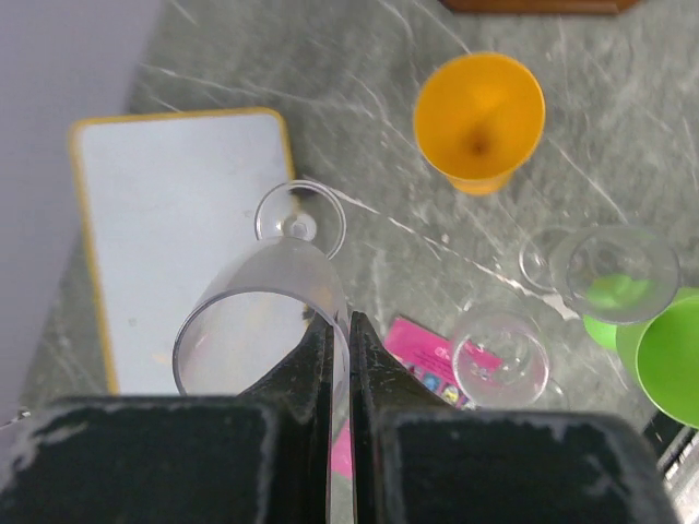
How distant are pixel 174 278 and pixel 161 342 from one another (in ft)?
0.210

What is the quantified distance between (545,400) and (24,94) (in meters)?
0.632

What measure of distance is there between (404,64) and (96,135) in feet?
1.054

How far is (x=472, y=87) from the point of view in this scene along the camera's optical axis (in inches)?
12.55

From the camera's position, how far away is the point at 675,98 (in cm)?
38.5

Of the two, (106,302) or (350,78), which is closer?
(106,302)

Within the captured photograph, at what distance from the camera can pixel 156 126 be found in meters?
0.433

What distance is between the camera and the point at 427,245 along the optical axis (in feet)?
1.498

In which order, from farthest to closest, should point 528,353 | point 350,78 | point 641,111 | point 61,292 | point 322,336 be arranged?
point 61,292 → point 350,78 → point 641,111 → point 528,353 → point 322,336

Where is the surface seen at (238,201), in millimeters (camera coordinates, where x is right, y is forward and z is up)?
(-116, 452, 67)

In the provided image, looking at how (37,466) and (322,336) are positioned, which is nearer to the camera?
(37,466)

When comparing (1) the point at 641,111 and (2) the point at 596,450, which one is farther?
(1) the point at 641,111

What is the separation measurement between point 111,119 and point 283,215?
0.193 m

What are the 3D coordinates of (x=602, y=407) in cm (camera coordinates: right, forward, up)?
(25.1, 41.8, -14.1)

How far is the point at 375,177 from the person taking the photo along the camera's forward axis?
46.8 cm

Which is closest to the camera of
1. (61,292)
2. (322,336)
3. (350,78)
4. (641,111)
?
(322,336)

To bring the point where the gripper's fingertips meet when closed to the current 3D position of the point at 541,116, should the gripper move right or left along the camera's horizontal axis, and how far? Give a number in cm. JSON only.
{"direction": "right", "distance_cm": 12.1}

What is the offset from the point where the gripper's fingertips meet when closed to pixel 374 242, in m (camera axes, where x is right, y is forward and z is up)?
(0.027, 0.324, 0.043)

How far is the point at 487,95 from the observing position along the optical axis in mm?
328

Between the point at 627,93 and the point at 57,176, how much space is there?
25.17 inches

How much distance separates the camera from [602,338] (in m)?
0.404

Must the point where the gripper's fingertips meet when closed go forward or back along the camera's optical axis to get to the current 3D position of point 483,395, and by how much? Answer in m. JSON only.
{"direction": "forward", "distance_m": 0.132}

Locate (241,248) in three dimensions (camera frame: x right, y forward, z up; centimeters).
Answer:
(-11.2, 45.2, 1.7)

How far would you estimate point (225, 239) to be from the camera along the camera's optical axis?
0.447 meters

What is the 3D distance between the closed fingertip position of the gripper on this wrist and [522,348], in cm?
17.1

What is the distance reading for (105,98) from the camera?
0.533m

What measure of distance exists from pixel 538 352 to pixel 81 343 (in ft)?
1.978
